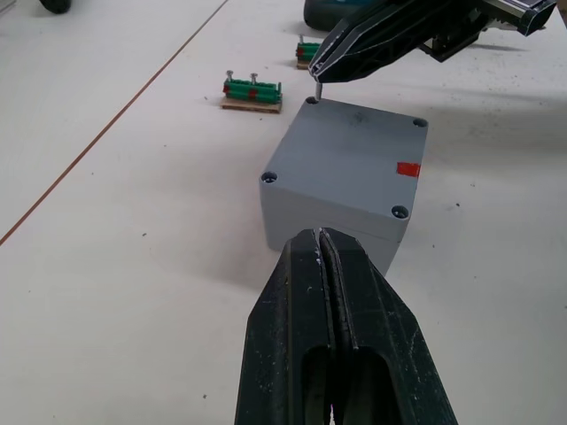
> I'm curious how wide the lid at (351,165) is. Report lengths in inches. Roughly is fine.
roughly 3 inches
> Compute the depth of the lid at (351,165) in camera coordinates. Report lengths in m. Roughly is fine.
That's 0.17 meters.
